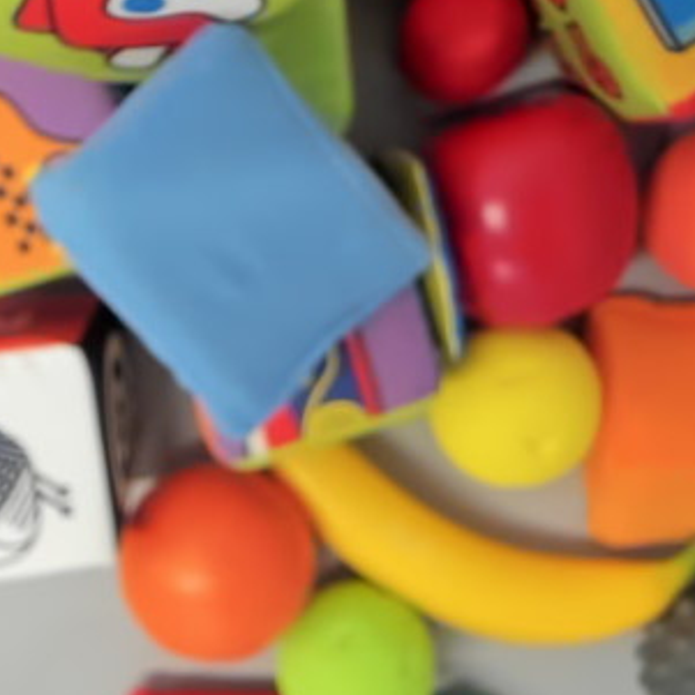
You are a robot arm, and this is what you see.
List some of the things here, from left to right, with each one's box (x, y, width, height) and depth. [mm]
- light blue fabric cube: [32, 25, 397, 411]; 309 mm
- orange ball: [120, 466, 196, 197]; 405 mm
- yellow ball: [429, 330, 174, 157]; 401 mm
- red toy apple: [432, 92, 208, 236]; 368 mm

